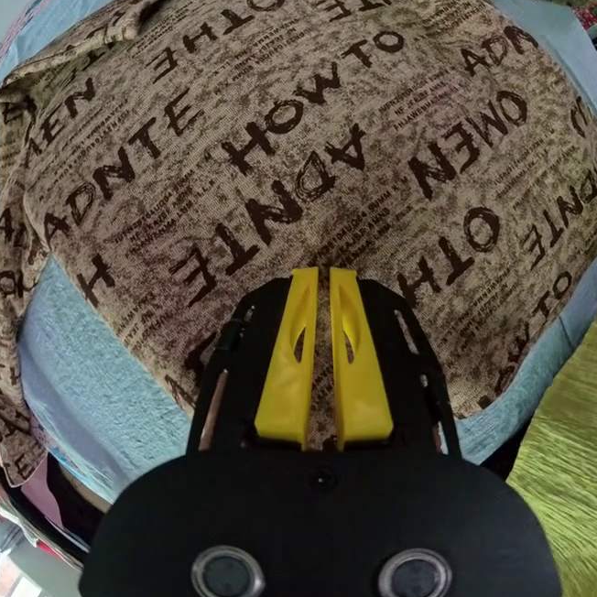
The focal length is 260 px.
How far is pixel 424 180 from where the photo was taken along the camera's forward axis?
0.649 feet

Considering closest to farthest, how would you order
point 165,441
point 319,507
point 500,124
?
point 319,507 → point 500,124 → point 165,441

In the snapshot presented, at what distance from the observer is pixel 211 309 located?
217 mm

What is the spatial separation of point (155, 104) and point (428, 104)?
272 millimetres

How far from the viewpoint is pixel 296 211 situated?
0.685ft

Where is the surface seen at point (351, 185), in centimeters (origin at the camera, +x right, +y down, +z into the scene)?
(4.4, -9.6, 20.3)

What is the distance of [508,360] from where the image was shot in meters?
0.212

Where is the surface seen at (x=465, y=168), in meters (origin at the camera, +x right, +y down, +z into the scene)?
(0.158, -0.122, 0.192)

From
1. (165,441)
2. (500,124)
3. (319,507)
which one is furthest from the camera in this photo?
(165,441)

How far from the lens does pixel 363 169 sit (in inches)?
7.85

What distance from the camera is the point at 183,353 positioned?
197 mm

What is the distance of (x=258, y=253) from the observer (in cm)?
21.6

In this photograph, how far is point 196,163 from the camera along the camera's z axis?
204 mm

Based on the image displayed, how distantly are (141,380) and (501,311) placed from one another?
394mm

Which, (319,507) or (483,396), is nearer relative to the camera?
(319,507)

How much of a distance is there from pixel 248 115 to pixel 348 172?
105 millimetres

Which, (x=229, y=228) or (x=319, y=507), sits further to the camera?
(x=229, y=228)

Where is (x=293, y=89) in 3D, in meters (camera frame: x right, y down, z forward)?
(-0.009, -0.188, 0.187)

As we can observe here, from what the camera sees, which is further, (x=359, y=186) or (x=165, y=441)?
(x=165, y=441)

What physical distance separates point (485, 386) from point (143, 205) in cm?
37.1

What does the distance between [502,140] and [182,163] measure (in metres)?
0.323

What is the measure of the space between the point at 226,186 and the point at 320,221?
88 mm

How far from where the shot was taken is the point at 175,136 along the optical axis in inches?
7.82
